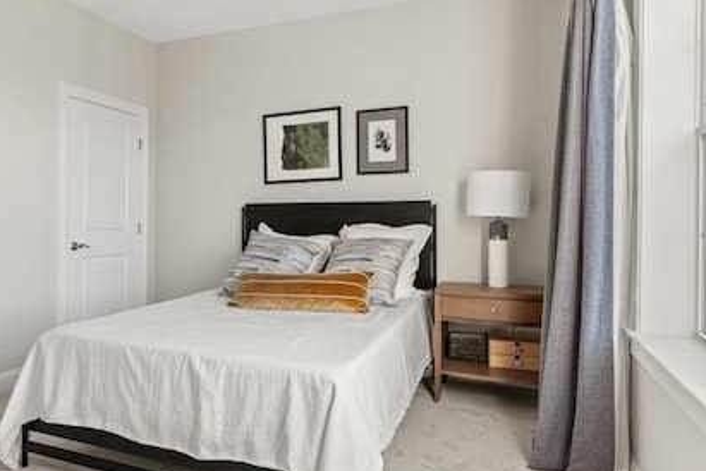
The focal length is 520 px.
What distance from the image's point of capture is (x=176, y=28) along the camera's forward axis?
4.01 m

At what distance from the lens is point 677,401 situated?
164cm

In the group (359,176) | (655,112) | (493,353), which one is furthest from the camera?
(359,176)

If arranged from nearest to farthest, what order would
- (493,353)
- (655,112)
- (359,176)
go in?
(655,112) → (493,353) → (359,176)

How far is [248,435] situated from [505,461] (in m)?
1.28

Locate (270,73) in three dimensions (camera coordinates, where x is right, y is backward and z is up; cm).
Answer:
(-65, -402, 126)

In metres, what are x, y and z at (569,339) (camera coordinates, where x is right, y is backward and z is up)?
(0.90, -2.32, -0.44)

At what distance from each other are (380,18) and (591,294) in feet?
8.08

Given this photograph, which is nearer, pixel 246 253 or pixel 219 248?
pixel 246 253

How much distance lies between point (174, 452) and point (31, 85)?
2.61 metres

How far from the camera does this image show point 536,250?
137 inches

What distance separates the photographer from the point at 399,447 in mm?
2536

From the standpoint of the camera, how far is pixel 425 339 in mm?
3121

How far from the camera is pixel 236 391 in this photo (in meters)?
1.81

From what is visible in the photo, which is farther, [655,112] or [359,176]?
[359,176]

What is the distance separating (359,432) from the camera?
171 centimetres

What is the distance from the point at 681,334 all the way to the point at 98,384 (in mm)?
2227

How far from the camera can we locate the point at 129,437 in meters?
1.95

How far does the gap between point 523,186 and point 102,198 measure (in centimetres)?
295

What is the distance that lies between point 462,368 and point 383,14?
244cm

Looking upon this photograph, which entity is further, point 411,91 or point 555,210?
point 411,91

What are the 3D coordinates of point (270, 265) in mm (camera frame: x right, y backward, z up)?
(-531, -3277, -189)

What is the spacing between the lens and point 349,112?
384 centimetres
